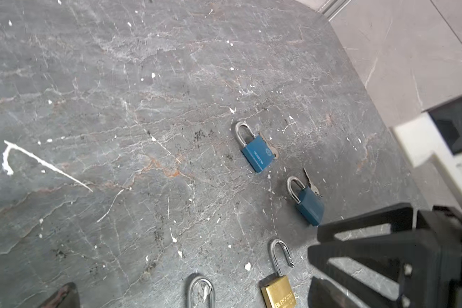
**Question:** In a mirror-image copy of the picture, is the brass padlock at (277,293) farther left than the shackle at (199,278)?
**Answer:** yes

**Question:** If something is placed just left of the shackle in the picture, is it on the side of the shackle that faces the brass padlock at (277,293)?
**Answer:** no

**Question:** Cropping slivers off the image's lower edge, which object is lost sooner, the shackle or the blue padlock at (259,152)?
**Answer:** the shackle

